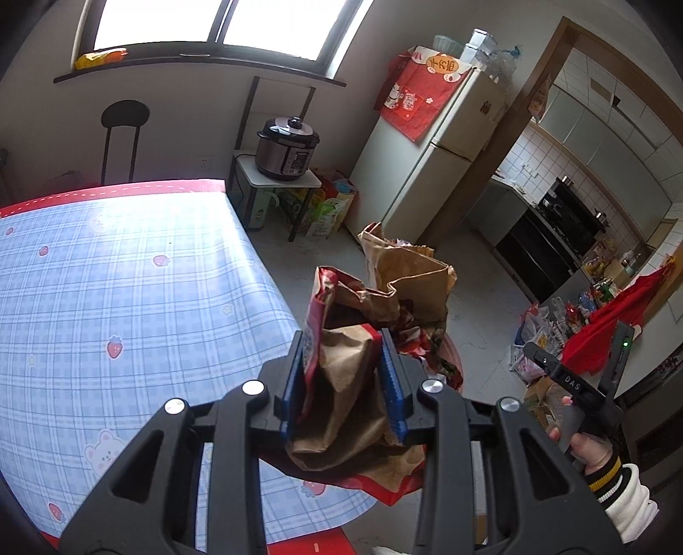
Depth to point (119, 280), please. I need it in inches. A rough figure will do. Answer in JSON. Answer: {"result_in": 11}
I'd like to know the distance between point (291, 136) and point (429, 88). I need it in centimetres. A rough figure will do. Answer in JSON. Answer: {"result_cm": 80}
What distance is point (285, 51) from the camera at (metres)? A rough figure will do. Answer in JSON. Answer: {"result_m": 1.05}
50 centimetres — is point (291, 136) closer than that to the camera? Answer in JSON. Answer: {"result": false}
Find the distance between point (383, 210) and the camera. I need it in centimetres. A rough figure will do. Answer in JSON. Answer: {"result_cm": 154}
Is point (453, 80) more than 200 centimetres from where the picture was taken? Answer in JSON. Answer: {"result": false}
